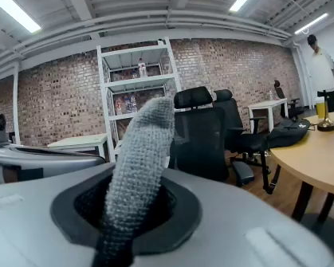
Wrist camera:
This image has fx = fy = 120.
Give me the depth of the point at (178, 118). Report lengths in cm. 115.5
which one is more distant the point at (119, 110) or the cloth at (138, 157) point at (119, 110)
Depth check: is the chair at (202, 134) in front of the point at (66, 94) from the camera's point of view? Yes
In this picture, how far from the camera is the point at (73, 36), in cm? 121.9
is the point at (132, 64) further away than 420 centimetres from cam No
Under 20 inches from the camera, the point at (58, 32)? No
